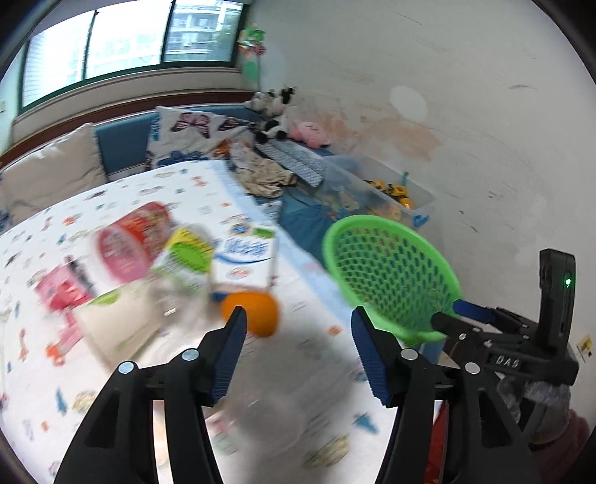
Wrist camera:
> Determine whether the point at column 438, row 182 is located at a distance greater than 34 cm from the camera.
yep
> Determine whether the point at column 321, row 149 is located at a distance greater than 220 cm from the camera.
nope
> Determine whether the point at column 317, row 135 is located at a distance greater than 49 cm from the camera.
yep
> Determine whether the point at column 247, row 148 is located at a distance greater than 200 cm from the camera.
nope
